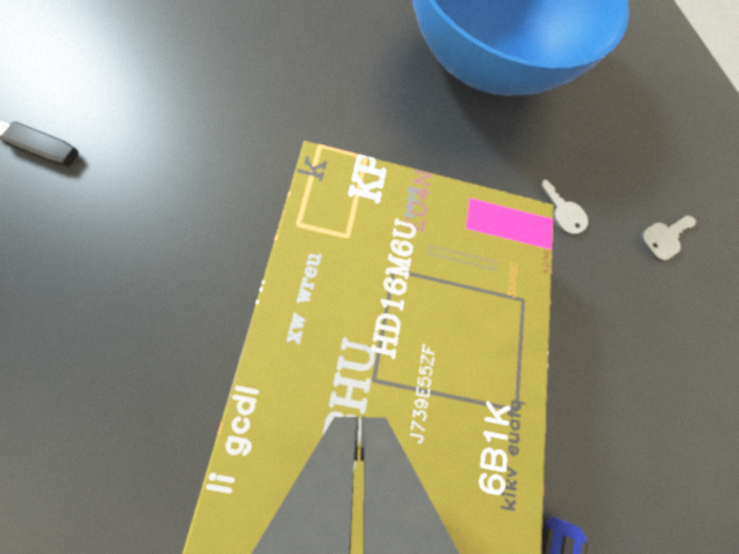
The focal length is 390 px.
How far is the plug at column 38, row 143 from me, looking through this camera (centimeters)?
20.0 centimeters.
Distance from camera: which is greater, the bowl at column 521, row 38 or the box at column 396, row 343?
The bowl.
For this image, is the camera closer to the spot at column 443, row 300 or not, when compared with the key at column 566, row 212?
Yep.
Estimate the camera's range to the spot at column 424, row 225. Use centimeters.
18.0 centimeters.
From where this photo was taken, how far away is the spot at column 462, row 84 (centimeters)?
26.6 centimeters.
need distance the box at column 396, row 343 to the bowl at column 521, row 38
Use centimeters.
25.1 centimeters.
